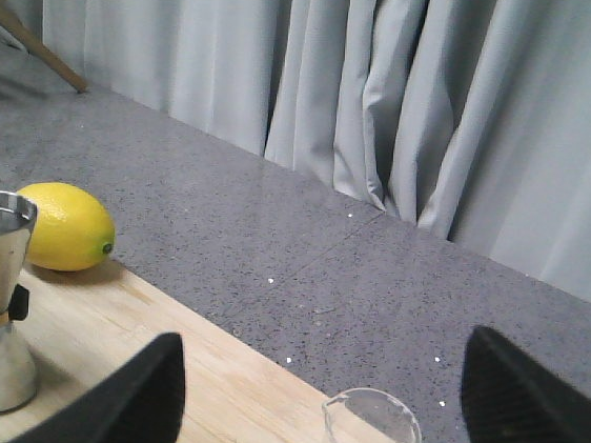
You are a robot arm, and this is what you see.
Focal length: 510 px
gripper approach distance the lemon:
253 millimeters
